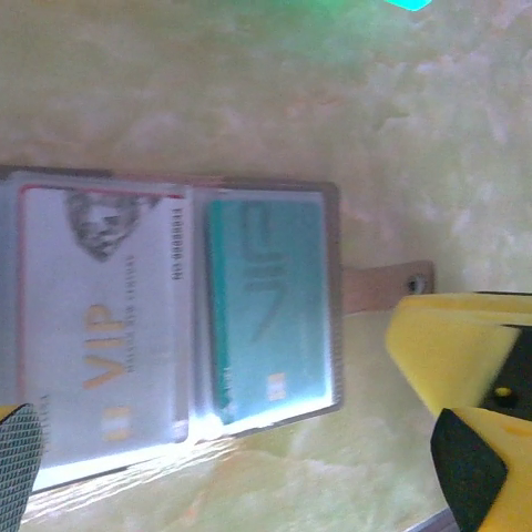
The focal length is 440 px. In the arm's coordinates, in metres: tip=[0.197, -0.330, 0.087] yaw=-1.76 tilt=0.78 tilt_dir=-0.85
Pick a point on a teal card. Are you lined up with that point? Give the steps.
Teal card: pixel (266, 305)
Going straight down, the gripper lands at: (145, 364)
Error right in the picture: about 0.050 m
Error up in the picture: about 0.020 m
Picture right, in the arm's axes = (cos(yaw), sin(yaw)) = (cos(-1.76), sin(-1.76)) = (-0.188, -0.982)
Picture up, in the arm's axes = (-sin(yaw), cos(yaw)) = (0.982, -0.188)
Move = error right * picture right + error up * picture up = 0.050 * (-0.188, -0.982) + 0.020 * (0.982, -0.188) = (0.010, -0.053) m
Target = tip + move = (0.197, -0.330) + (0.010, -0.053) = (0.207, -0.383) m
Length of the move = sqrt(0.010^2 + (-0.053)^2) = 0.054 m
Lined up (within 0.02 m)? 0.054 >= 0.02, so no
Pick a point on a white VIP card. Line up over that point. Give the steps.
White VIP card: pixel (101, 321)
Going straight down, the gripper lands at: (145, 364)
Error right in the picture: about -0.016 m
Error up in the picture: about 0.014 m
Picture right, in the arm's axes = (cos(yaw), sin(yaw)) = (cos(-1.76), sin(-1.76)) = (-0.188, -0.982)
Picture up, in the arm's axes = (-sin(yaw), cos(yaw)) = (0.982, -0.188)
Move = error right * picture right + error up * picture up = -0.016 * (-0.188, -0.982) + 0.014 * (0.982, -0.188) = (0.017, 0.013) m
Target = tip + move = (0.197, -0.330) + (0.017, 0.013) = (0.214, -0.317) m
Length of the move = sqrt(0.017^2 + 0.013^2) = 0.021 m
Lined up before moving (within 0.02 m)? 0.021 >= 0.02, so no
